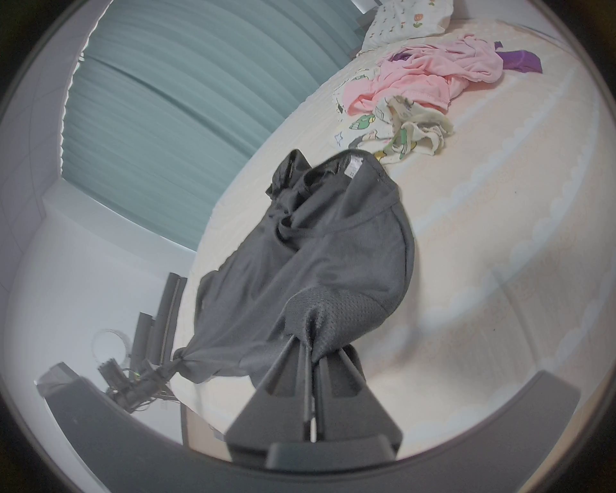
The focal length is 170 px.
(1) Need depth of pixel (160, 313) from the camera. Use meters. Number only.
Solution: 1.521
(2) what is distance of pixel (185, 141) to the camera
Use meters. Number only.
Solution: 1.175
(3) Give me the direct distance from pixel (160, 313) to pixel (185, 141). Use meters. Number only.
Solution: 1.929
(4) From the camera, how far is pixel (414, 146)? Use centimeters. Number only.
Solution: 16.0
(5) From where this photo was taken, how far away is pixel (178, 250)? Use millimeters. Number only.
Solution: 2075
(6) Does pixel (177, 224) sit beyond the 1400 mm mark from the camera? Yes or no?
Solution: Yes
